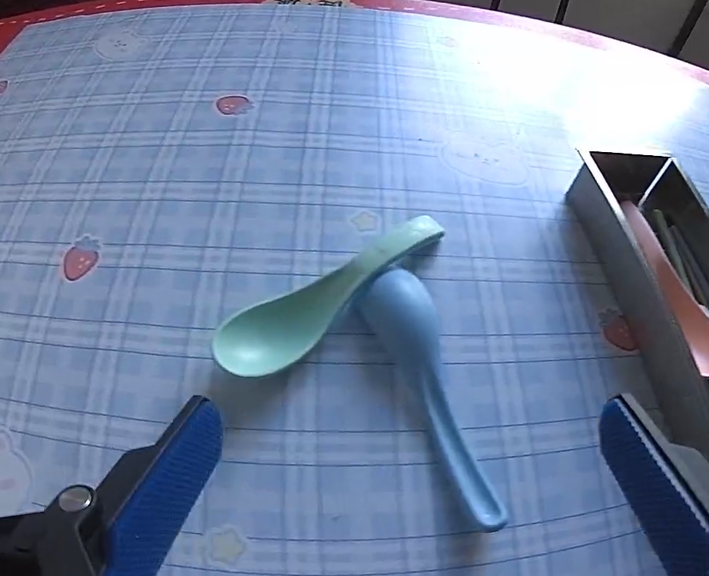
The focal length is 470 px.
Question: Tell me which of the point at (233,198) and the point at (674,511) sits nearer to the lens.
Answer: the point at (674,511)

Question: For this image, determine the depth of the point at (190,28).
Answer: 38.8 cm

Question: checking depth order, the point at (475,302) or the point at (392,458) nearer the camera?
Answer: the point at (392,458)

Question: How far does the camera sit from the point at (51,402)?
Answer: 20.1 cm

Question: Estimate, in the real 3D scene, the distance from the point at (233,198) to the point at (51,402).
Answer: 15.9 cm

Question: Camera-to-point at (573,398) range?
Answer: 22.5 cm

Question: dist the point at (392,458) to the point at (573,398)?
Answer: 10.1 cm

